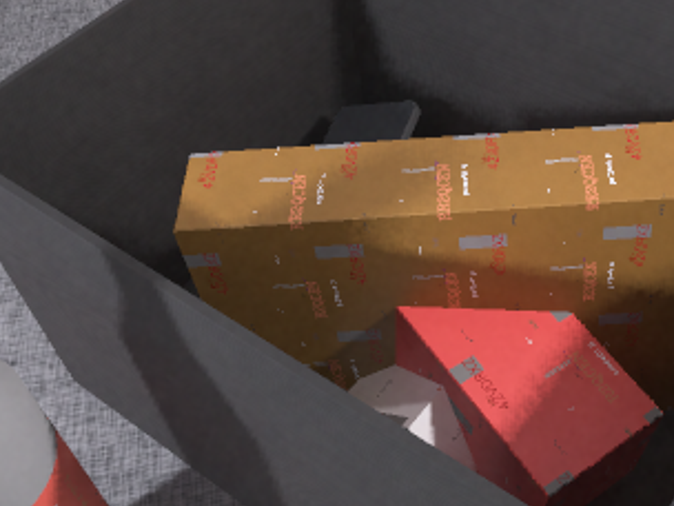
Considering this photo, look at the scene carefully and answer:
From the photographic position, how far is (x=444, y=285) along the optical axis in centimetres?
51.2

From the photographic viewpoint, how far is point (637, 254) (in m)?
0.486

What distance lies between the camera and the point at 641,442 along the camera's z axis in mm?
507

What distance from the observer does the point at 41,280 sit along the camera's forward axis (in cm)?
56.4

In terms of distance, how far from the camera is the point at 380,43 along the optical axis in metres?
0.726

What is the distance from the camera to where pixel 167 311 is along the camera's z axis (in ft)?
1.479

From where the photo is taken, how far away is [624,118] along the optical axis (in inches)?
23.82

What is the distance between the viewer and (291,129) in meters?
0.738

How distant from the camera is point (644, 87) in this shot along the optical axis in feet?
1.889
